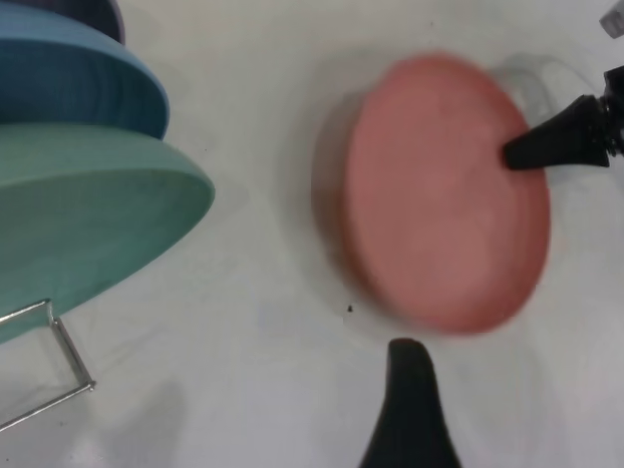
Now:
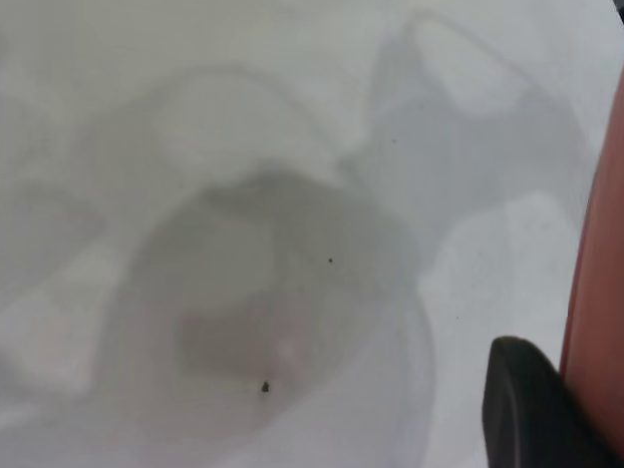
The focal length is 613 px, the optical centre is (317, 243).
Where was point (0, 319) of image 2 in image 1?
[188, 258]
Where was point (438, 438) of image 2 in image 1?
[477, 369]
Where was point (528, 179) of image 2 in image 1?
[557, 180]
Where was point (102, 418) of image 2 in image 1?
[247, 325]
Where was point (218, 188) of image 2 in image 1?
[317, 182]
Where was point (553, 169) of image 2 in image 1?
[580, 173]
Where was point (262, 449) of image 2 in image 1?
[347, 358]
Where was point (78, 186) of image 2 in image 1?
[230, 179]
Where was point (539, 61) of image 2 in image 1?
[570, 85]
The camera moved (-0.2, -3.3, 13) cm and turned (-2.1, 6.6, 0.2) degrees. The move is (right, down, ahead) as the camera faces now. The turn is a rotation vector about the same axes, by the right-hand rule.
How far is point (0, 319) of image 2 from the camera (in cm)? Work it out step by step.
In image 1: (188, 258)
Lens distortion: small
With the camera's turn undone = (188, 258) rotated by (2.1, -6.6, -0.2) degrees = (112, 236)
Shift in x = 112 - 0 = 112 px
Pixels from centre = 112 - 317 = -205 px
Depth = (focal length * move right - pixels from centre * move ahead) / shift = (613 * (-0.2) - (-205) * 13) / 112 = (-122.6 - (-2665)) / 112 = 2542.4 / 112 = 22.7 cm
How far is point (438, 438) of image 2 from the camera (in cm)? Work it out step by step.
In image 1: (477, 369)
Lens distortion: small
With the camera's turn undone = (477, 369) rotated by (2.1, -6.6, -0.2) degrees = (403, 343)
Shift in y = 343 - 438 = -95 px
Pixels from centre = 343 - 243 = 100 px
Depth = (focal length * move down - pixels from centre * move ahead) / shift = (613 * (-3.3) - 100 * 13) / (-95) = (-2022.9 - 1300) / (-95) = -3322.9 / (-95) = 35.0 cm
